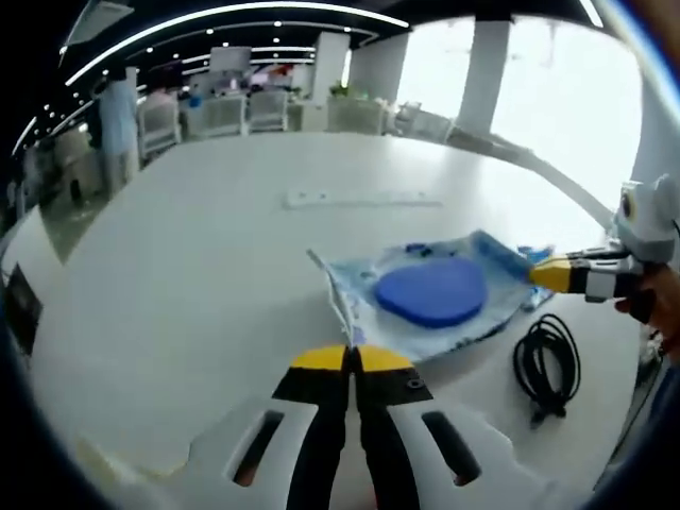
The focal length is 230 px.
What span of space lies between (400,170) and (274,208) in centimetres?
33.4

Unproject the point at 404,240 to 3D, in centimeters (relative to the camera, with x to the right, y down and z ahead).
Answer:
(7.2, -1.2, 28.6)

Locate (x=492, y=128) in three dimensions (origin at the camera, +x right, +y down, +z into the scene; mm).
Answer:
(1670, -1412, 1947)

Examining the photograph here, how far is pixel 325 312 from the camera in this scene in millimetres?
188

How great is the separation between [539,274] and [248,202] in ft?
1.25

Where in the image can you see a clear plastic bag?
[483,255]

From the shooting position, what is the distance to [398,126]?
232.5 centimetres

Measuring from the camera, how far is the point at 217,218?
277 millimetres

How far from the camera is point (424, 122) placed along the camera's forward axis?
2172 mm

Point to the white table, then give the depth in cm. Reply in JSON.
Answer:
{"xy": [191, 266], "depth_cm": 20.4}

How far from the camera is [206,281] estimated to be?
0.634 feet

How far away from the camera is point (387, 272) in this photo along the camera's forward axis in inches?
7.14

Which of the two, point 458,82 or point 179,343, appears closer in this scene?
point 179,343

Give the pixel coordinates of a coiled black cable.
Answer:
(547, 367)

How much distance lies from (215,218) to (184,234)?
0.170 feet

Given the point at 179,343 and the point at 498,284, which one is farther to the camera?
the point at 498,284

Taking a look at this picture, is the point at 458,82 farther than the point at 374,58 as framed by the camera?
No

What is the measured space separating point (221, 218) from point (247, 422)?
0.943 ft

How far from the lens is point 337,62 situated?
381.0cm

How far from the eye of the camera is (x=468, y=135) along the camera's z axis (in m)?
2.00
